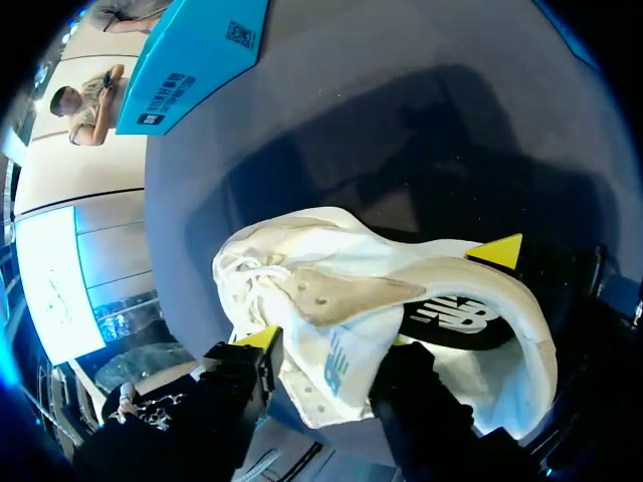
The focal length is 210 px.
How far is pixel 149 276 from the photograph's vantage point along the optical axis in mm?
1390

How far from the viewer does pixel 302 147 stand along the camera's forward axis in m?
0.189

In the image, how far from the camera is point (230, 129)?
23.7 cm

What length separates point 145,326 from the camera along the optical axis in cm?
138.5

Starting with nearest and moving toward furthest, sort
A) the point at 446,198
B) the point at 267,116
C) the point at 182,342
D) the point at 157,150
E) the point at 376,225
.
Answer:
the point at 446,198 < the point at 376,225 < the point at 267,116 < the point at 157,150 < the point at 182,342

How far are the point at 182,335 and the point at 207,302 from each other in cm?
33.0

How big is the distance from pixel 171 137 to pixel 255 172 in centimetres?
33.1

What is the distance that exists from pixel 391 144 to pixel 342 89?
0.072 meters

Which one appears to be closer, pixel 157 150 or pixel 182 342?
pixel 157 150

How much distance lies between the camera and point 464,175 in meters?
0.125

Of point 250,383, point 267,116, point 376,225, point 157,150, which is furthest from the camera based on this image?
point 157,150

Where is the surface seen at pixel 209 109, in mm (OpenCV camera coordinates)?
(-178, -219, 257)

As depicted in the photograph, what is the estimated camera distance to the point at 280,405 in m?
0.311

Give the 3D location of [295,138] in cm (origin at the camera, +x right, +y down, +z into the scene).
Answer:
(-2.4, -10.6, 19.1)

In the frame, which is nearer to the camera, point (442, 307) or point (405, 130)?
point (442, 307)

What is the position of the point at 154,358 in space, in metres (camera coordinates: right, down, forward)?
(-1.691, 1.157, 1.433)

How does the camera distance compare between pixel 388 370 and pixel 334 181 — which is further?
pixel 334 181

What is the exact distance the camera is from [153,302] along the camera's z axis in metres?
1.437

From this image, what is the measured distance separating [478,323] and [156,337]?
2.381 metres

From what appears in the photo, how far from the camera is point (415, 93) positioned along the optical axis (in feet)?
0.414

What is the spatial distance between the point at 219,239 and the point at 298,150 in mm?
179

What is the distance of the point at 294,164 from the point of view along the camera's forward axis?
0.647 feet

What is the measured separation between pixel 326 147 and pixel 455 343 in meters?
0.191
